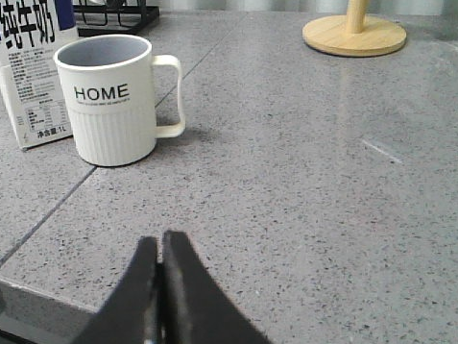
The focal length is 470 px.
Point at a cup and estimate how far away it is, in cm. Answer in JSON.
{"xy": [106, 73], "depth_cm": 37.0}
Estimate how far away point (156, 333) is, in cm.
7.7
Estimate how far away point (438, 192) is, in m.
0.355
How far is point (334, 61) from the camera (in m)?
0.581
